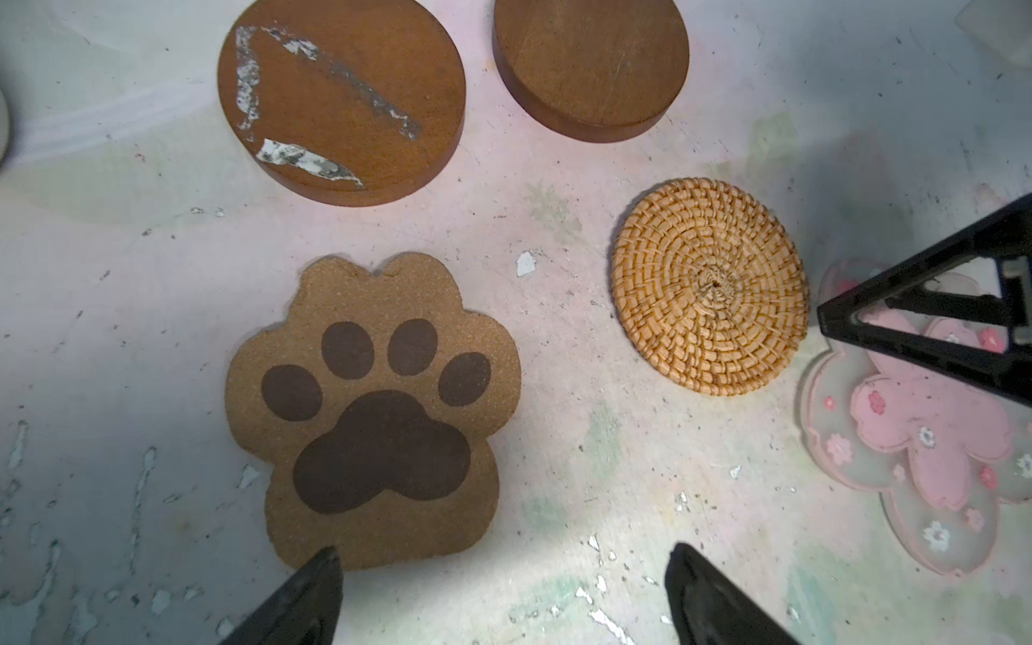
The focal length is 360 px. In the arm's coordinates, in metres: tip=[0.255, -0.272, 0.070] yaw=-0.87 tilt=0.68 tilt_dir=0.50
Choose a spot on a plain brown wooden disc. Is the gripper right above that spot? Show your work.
Plain brown wooden disc: at (593, 59)
Spot straight below the gripper: (478, 512)
Offset right in the picture ≈ 0.056 m
Offset up in the picture ≈ 0.205 m
Picture right, in the arm's axes = (cos(yaw), sin(yaw)) = (cos(-0.87), sin(-0.87)) = (0.645, -0.764)
Picture up, in the arm's axes = (-sin(yaw), cos(yaw)) = (0.764, 0.645)
Move = offset right × picture right + offset up × picture up = 0.056 × (0.645, -0.764) + 0.205 × (0.764, 0.645) = (0.193, 0.089) m
Goal = tip + move = (0.255, -0.272) + (0.193, 0.089) = (0.448, -0.183) m
Distance to move = √(0.193² + 0.089²) = 0.213 m
Lined up (within 0.02 m)? 0.213 ≥ 0.02, so no
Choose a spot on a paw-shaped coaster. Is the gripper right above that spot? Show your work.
Paw-shaped coaster: at (371, 395)
Spot straight below the gripper: (478, 512)
Offset right in the picture ≈ -0.045 m
Offset up in the picture ≈ 0.043 m
Picture right, in the arm's axes = (cos(yaw), sin(yaw)) = (cos(-0.87), sin(-0.87)) = (0.645, -0.764)
Picture up, in the arm's axes = (-sin(yaw), cos(yaw)) = (0.764, 0.645)
Move = offset right × picture right + offset up × picture up = -0.045 × (0.645, -0.764) + 0.043 × (0.764, 0.645) = (0.004, 0.062) m
Goal = tip + move = (0.255, -0.272) + (0.004, 0.062) = (0.259, -0.210) m
Distance to move = √(0.004² + 0.062²) = 0.062 m
Lined up (within 0.02 m)? 0.062 ≥ 0.02, so no
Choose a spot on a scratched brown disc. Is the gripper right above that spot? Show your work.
Scratched brown disc: at (342, 79)
Spot straight below the gripper: (478, 512)
Offset right in the picture ≈ -0.065 m
Offset up in the picture ≈ 0.177 m
Picture right, in the arm's axes = (cos(yaw), sin(yaw)) = (cos(-0.87), sin(-0.87)) = (0.645, -0.764)
Picture up, in the arm's axes = (-sin(yaw), cos(yaw)) = (0.764, 0.645)
Move = offset right × picture right + offset up × picture up = -0.065 × (0.645, -0.764) + 0.177 × (0.764, 0.645) = (0.093, 0.164) m
Goal = tip + move = (0.255, -0.272) + (0.093, 0.164) = (0.348, -0.108) m
Distance to move = √(0.093² + 0.164²) = 0.189 m
Lined up (within 0.02 m)? 0.189 ≥ 0.02, so no
